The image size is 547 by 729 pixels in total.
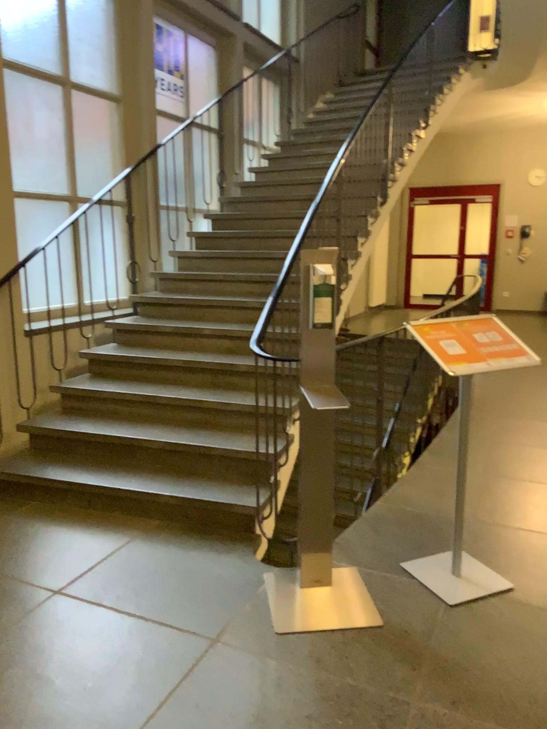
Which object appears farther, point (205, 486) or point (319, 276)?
point (205, 486)

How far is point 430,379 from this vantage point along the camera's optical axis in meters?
3.81

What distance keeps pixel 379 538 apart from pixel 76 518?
149cm

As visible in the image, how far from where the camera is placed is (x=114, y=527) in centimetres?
292

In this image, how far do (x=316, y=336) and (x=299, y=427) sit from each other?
375 mm

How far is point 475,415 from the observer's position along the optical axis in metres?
4.66

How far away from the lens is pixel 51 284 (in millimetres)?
3953

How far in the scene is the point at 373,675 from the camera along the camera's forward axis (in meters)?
1.93

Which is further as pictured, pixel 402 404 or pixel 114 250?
pixel 114 250

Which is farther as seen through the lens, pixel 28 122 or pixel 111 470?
pixel 28 122

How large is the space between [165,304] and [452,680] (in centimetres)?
332

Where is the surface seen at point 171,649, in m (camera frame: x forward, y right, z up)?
(2.04, -0.34, -1.00)

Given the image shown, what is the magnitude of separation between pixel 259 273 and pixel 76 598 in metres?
2.84

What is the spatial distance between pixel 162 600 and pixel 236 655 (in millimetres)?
439

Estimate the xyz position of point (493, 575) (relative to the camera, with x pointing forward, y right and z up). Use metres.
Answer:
(2.50, 0.92, -0.91)

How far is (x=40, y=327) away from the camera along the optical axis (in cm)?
382

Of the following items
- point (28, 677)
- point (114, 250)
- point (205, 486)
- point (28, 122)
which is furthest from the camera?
point (114, 250)

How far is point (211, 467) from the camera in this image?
320cm

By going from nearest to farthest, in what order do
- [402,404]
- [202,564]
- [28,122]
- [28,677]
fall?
[28,677] → [202,564] → [402,404] → [28,122]

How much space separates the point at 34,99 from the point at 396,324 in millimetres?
2707

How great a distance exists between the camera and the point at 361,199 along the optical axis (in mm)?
4648

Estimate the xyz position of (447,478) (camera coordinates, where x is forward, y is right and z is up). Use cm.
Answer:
(358, 104, -73)

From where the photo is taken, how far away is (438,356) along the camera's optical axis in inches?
86.3
